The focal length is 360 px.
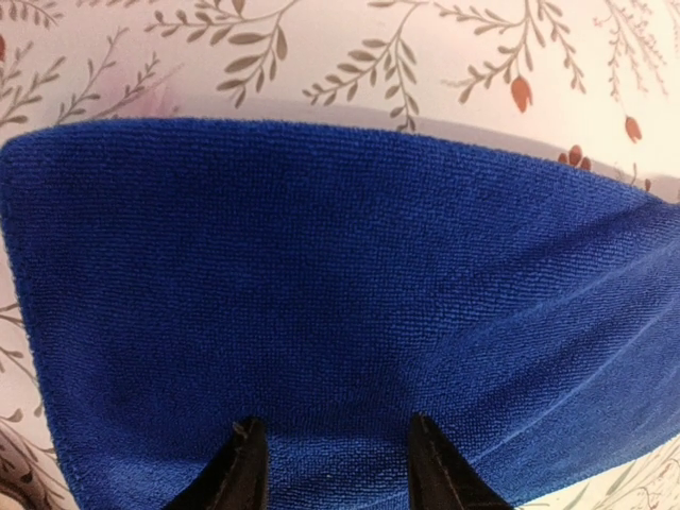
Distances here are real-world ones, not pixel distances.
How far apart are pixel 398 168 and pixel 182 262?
56 millimetres

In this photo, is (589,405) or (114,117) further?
(589,405)

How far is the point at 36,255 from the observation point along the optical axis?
7.1cm

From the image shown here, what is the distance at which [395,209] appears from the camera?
0.278ft

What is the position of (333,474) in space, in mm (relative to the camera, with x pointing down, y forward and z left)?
(68, 96, 1)

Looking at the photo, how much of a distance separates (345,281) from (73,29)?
100 mm

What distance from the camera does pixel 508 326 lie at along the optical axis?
96mm

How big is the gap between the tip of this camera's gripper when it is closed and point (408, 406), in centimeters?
2.2

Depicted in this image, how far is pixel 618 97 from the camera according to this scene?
0.095 meters

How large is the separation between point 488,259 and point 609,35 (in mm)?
100

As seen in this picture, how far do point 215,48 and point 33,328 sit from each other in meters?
0.088

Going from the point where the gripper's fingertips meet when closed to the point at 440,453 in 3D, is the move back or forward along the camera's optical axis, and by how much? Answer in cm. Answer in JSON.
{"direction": "back", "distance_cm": 2.3}

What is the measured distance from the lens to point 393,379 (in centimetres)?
9.4

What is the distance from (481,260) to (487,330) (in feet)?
0.068

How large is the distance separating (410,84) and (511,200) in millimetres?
40

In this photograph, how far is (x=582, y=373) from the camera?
104 mm

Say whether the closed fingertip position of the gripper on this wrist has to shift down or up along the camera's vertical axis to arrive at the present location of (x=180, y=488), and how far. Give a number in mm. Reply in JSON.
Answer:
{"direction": "down", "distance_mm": 24}

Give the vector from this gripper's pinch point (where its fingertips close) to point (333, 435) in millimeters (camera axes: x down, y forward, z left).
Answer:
(1, 0, 1)

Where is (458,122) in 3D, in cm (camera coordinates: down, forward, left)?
(-3.3, 8.8, -3.2)

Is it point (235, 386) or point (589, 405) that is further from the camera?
point (589, 405)

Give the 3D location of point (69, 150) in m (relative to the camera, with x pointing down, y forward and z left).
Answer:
(-0.024, 0.068, 0.064)

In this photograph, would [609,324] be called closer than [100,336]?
No

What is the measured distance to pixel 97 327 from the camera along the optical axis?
0.259ft

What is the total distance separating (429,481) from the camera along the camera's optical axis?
0.071 meters

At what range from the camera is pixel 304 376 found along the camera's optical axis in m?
0.090
